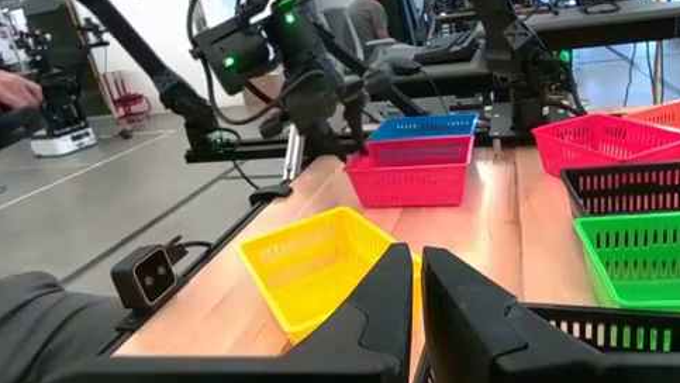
Q1. Can you tell me whether the point at (639, 9) or the point at (320, 202) is closer to the camera?
A1. The point at (320, 202)

Q2. Which of the point at (233, 78) and the point at (386, 310) is at the greater distance from the camera?
A2. The point at (233, 78)

Q3. Is it the point at (470, 342) or the point at (514, 196) that's farther from the camera?
A3. The point at (514, 196)

